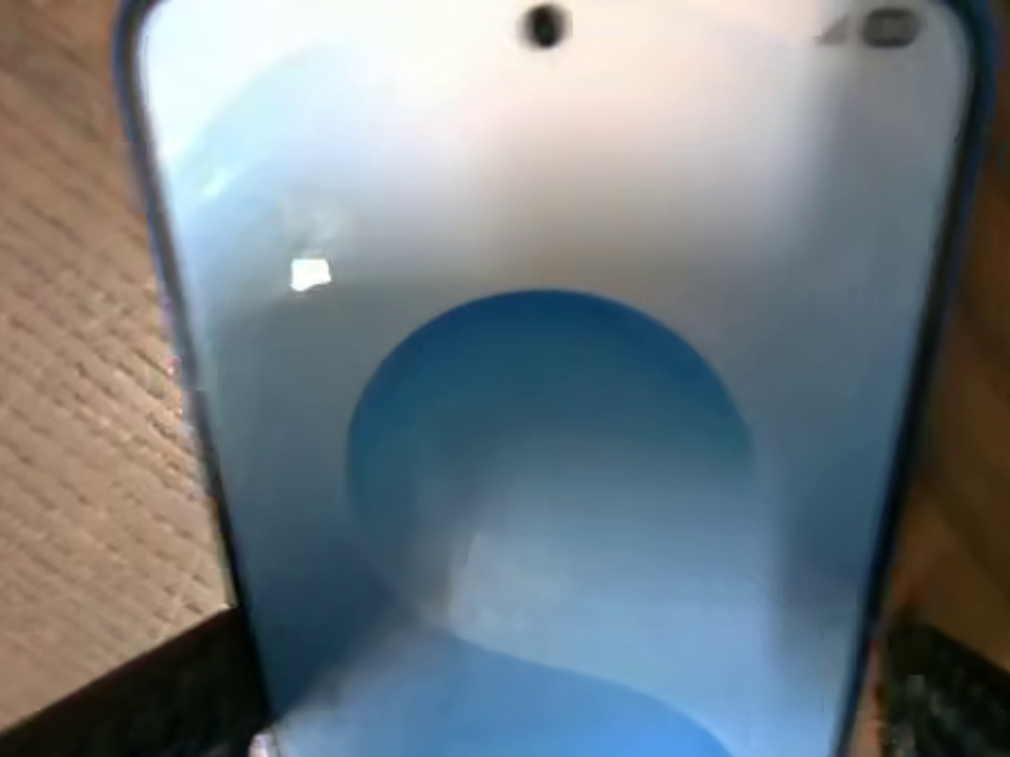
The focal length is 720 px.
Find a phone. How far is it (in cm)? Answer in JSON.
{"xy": [560, 229], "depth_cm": 7.5}
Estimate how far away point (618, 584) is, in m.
0.091
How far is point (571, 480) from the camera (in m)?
0.086
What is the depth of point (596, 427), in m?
0.083
